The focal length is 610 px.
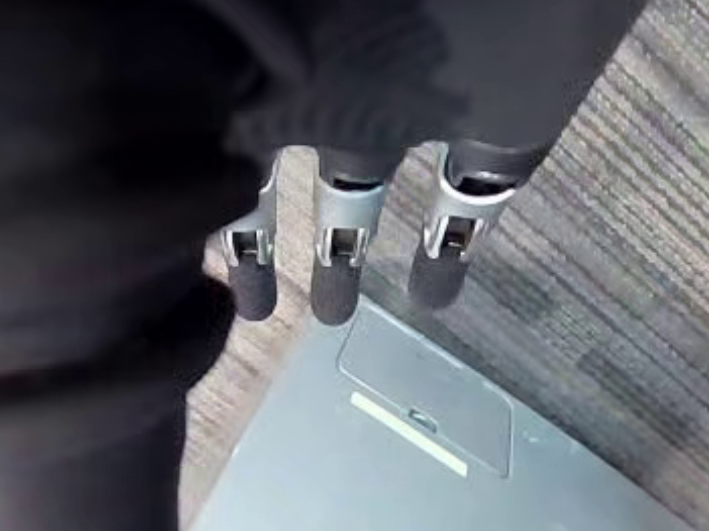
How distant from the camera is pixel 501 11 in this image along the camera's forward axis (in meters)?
0.072

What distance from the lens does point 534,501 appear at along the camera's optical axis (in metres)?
0.426

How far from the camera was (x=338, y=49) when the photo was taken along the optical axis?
2.86 inches

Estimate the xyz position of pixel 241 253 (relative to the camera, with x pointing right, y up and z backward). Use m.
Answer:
(-0.027, 0.003, -0.146)

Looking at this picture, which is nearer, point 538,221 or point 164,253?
point 164,253

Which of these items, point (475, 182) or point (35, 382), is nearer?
point (35, 382)

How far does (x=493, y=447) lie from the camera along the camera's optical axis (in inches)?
17.49

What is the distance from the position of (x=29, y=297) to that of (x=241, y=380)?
52.9 centimetres

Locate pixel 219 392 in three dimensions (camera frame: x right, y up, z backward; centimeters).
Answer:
(-13.1, -12.3, -57.3)

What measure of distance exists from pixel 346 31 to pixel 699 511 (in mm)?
600

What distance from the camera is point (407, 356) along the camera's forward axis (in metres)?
0.473

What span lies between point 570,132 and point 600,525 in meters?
0.288

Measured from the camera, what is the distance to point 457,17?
0.235 feet

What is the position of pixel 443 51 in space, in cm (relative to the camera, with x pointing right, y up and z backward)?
(1.0, 2.4, -7.6)

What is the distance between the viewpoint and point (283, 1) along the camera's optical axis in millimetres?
62

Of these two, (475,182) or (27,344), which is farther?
(475,182)

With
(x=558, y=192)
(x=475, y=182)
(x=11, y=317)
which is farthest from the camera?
(x=558, y=192)

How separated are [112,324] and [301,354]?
0.367 m

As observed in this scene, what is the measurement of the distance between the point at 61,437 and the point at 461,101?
63 millimetres

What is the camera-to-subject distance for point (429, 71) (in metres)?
0.079

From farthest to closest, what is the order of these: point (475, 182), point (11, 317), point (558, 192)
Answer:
point (558, 192) > point (475, 182) > point (11, 317)

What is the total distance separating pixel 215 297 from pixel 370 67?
0.107ft

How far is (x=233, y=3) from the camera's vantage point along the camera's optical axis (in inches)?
2.31
